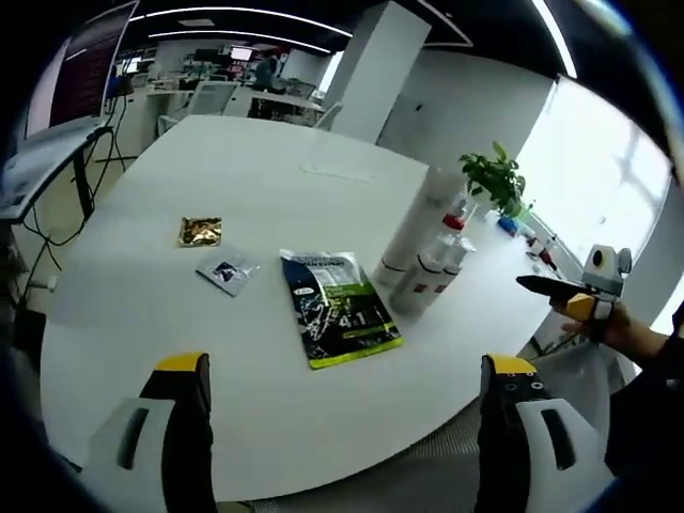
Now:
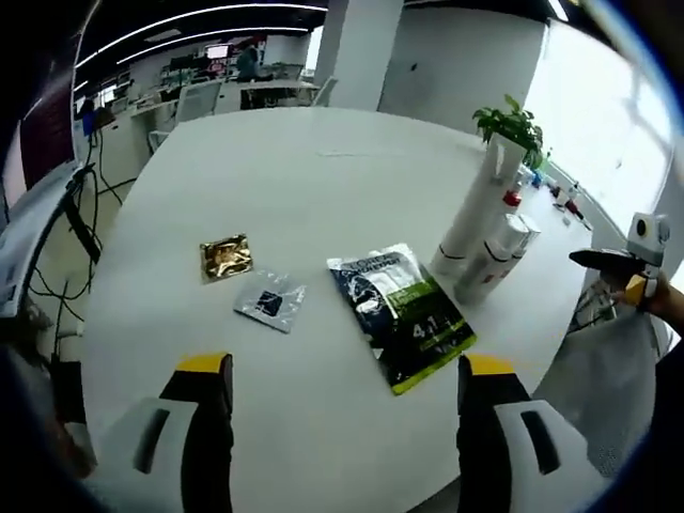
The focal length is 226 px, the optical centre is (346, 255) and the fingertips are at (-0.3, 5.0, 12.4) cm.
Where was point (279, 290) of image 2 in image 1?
[237, 263]
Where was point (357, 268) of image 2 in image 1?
[304, 262]
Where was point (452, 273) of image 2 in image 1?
[391, 283]
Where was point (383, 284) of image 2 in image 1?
[322, 278]
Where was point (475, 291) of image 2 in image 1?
[409, 299]
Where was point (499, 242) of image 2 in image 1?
[431, 255]
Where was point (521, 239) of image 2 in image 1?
[451, 254]
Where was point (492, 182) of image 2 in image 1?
[429, 202]
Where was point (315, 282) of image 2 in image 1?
[267, 265]
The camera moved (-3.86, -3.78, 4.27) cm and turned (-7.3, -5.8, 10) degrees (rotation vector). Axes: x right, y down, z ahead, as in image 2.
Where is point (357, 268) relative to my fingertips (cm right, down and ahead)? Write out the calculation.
In image 1: (304, 262)
Lens distortion: small
With the camera's turn undone = (304, 262) rotated by (7.3, 5.8, -10) degrees = (326, 239)
Disparity in x = 326 − 357 = -31 px
Pixels from centre = 326 − 346 = -20 px
Depth = (focal length × move right − pixels from centre × move ahead) ÷ disparity = (226 × (-3.86) − (-20) × 4.27) ÷ (-31) = (-872.36 − (-85.4)) ÷ (-31) = -786.96 ÷ (-31) = 25.4 cm
Right of the camera = (x − centre x) × depth ÷ focal length = (357 − 346) × 25.4 ÷ 226 = 1.2 cm
Down from the camera = (y − centre y) × depth ÷ focal length = (268 − 255) × 25.4 ÷ 226 = 1.5 cm
Offset = (right, down, depth) − fingertips = (1.2, 1.5, 25.4) − (-0.3, 5.0, 12.4) = (1.5, -3.5, 13.0) cm
If I closed now, would that point be between the fingertips? no
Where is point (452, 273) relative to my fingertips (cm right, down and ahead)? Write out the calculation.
In image 1: (391, 283)
Lens distortion: too large to triangulate
Depth ≈ 27.1 cm
Right of the camera ≈ 13.8 cm
Down from the camera ≈ 2.2 cm
Offset = (right, down, depth) − fingertips = (13.8, 2.2, 27.1) − (-0.3, 5.0, 12.4) = (14.1, -2.8, 14.7) cm
If I closed now, would that point be between the fingertips? no
